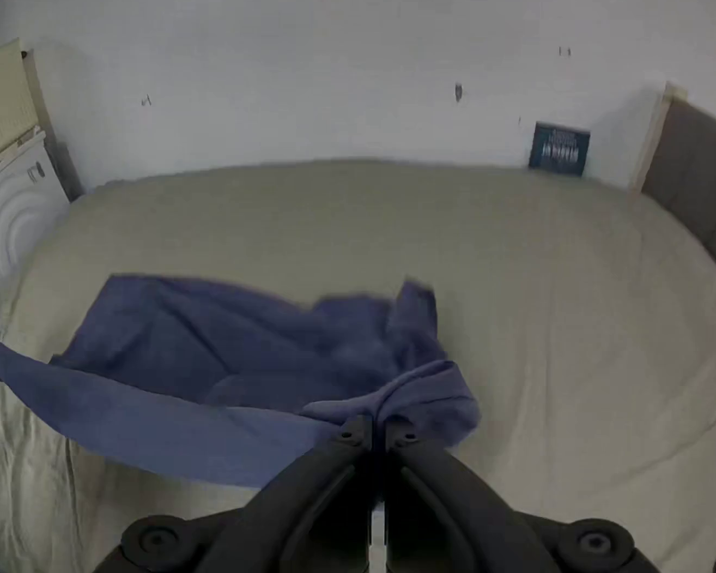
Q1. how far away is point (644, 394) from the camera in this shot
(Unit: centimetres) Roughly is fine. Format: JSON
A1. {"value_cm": 25}

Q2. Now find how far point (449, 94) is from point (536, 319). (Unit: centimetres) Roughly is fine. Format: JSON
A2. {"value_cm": 62}

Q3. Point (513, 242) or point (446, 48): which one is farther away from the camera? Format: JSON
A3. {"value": "point (446, 48)"}

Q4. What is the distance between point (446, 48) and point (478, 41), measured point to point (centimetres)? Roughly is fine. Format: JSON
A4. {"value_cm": 8}

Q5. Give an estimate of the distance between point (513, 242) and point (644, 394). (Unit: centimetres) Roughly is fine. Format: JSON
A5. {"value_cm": 32}

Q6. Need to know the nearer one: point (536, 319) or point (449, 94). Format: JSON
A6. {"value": "point (536, 319)"}

